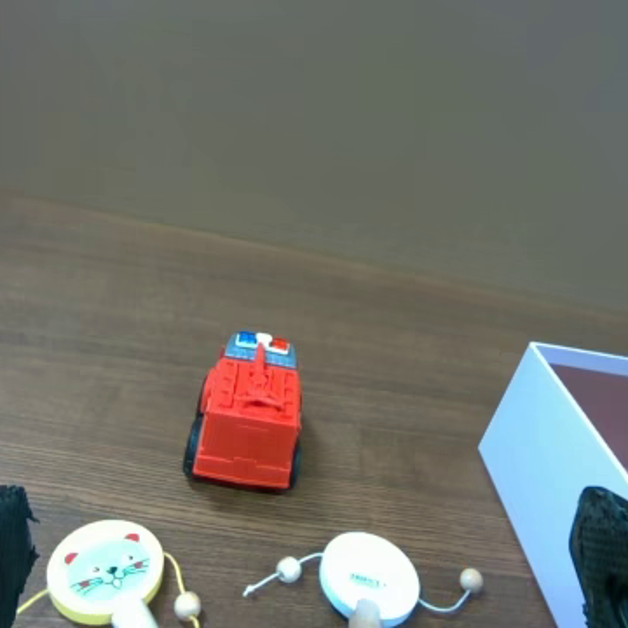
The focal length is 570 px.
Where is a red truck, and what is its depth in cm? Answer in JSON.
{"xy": [243, 442], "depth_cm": 28.0}
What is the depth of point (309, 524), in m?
0.311
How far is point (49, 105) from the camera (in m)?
0.553
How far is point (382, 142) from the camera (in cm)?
57.1
